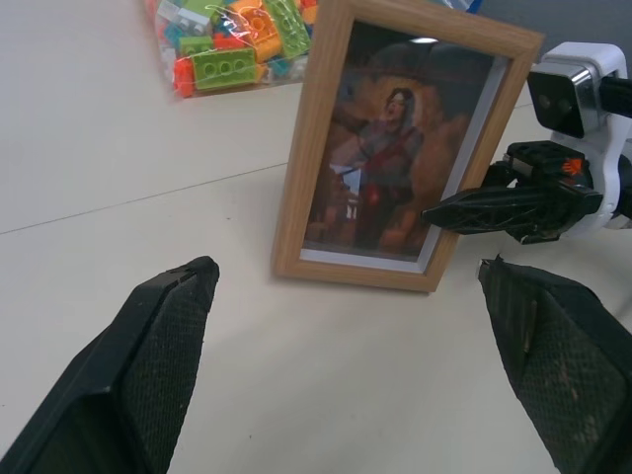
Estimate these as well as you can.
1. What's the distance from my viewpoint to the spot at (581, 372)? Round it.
Close to 0.06 metres.
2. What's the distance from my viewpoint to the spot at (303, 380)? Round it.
Close to 0.22 metres.
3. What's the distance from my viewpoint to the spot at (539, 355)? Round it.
Close to 0.08 metres.
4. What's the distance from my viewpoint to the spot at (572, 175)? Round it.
Close to 0.22 metres.
